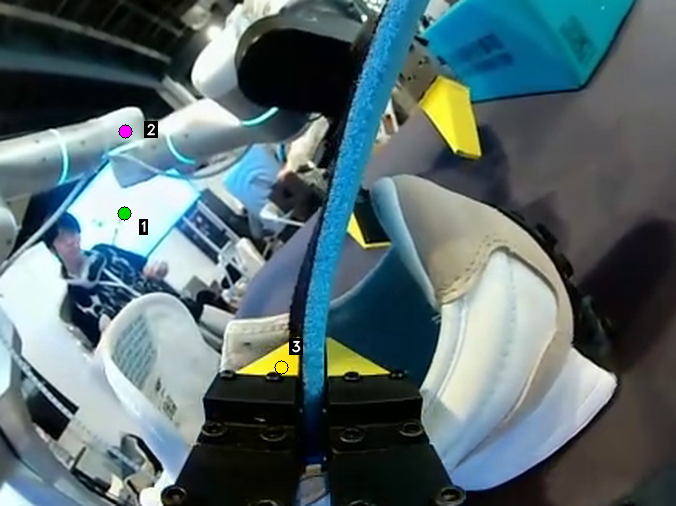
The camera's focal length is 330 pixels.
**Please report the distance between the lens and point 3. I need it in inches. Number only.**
3.7

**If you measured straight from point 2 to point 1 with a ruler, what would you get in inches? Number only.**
62.3

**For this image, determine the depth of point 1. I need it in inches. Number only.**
69.6

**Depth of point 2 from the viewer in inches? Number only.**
20.1

